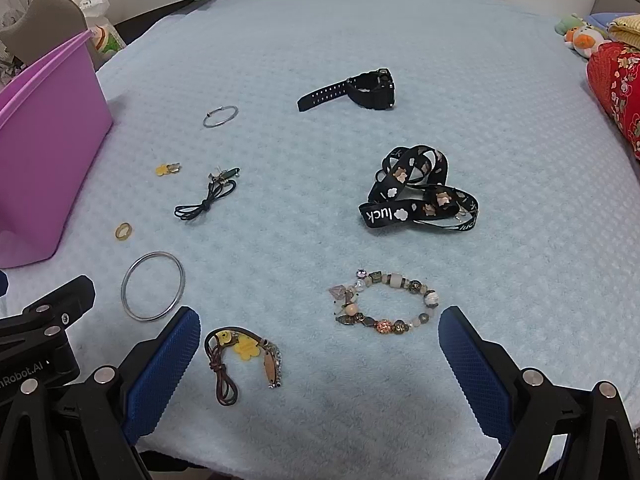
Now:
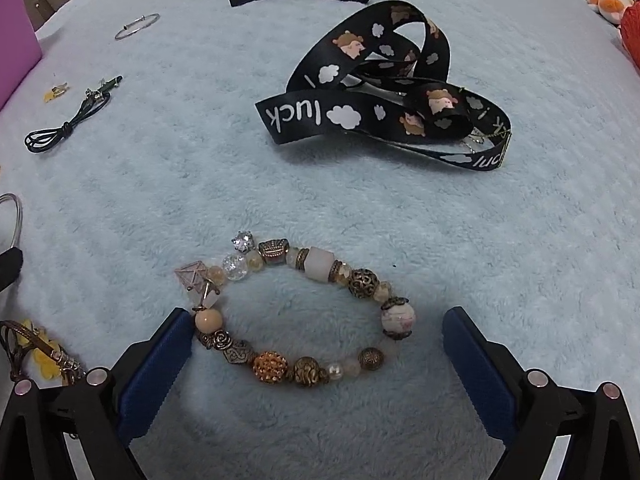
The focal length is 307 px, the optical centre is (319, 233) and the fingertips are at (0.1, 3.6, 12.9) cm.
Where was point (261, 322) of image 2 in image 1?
[374, 307]
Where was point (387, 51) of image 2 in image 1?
[416, 172]
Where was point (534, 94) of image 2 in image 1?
[500, 172]
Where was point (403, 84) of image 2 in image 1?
[423, 186]
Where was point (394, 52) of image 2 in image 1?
[419, 171]
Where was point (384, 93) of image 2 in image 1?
[414, 191]
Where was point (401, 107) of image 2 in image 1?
[423, 201]
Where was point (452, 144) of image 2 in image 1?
[449, 218]
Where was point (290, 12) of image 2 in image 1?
[346, 123]
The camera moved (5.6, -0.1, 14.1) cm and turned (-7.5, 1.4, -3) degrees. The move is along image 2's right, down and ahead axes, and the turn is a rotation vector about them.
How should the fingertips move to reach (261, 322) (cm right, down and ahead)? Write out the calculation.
Same point in image 1: (374, 307)
Lens distortion: too large to triangulate
Depth ~ 10.0 cm
Right of the camera ~ -2.0 cm
Down from the camera ~ 3.0 cm
From the fingertips = (right, down, depth) - fingertips = (-2.0, 3.0, 10.0) - (0.1, 3.6, 12.9) = (-2.1, -0.6, -2.9) cm
Between the fingers? maybe
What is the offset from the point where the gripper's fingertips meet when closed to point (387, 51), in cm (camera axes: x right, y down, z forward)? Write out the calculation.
Same point in image 1: (416, 172)
Lens distortion: too large to triangulate
Depth ~ 15.9 cm
Right of the camera ~ 4.1 cm
Down from the camera ~ -11.1 cm
From the fingertips = (right, down, depth) - fingertips = (4.1, -11.1, 15.9) - (0.1, 3.6, 12.9) = (4.0, -14.7, 3.0) cm
Between the fingers? no
